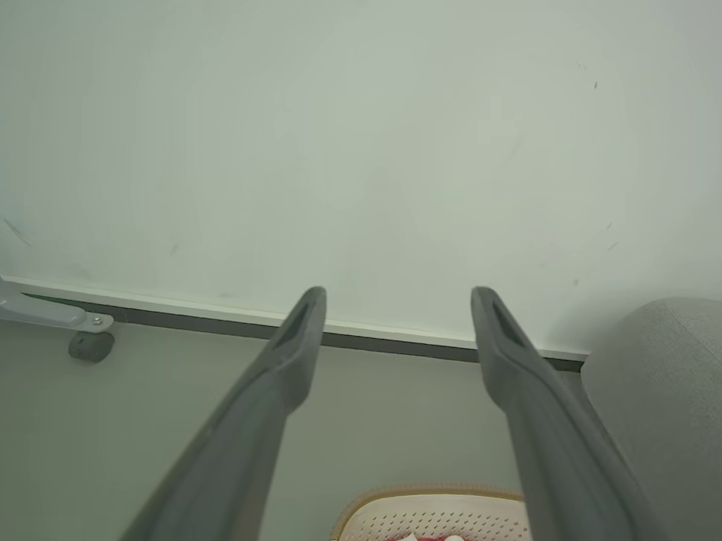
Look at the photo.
### Could you check if the spot at (433, 421) is closer to the camera than 36 centimeters?
no

### What's the spatial distance between the spot at (497, 49) and the spot at (427, 278)?
37.9 centimeters

### If I'm looking through this camera, how far away is the spot at (228, 200)?
60.9 centimeters

